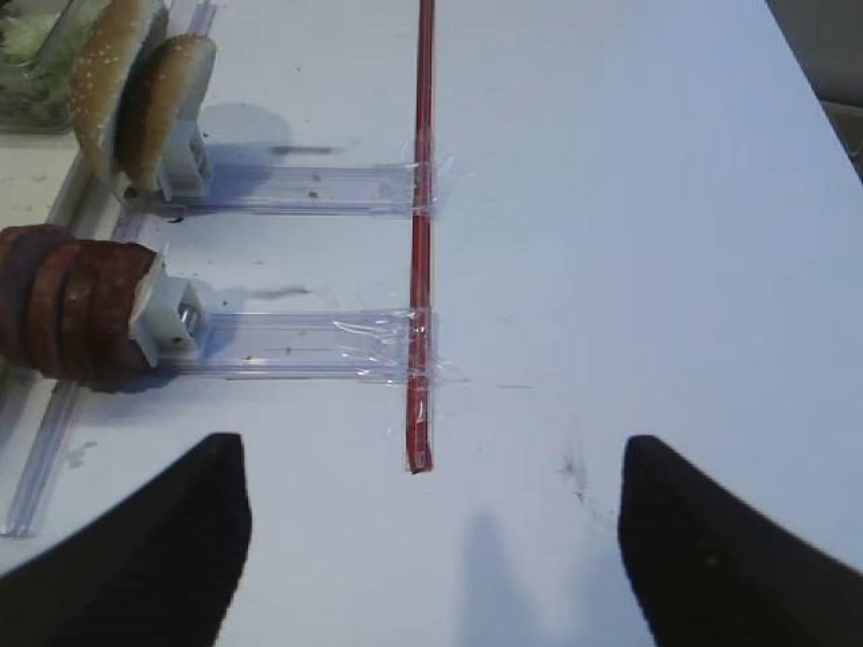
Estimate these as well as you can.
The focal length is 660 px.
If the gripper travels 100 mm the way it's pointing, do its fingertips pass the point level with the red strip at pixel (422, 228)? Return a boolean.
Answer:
False
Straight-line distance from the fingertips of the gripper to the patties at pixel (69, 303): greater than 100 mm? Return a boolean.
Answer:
True
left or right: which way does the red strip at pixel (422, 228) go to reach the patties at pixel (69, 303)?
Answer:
Left
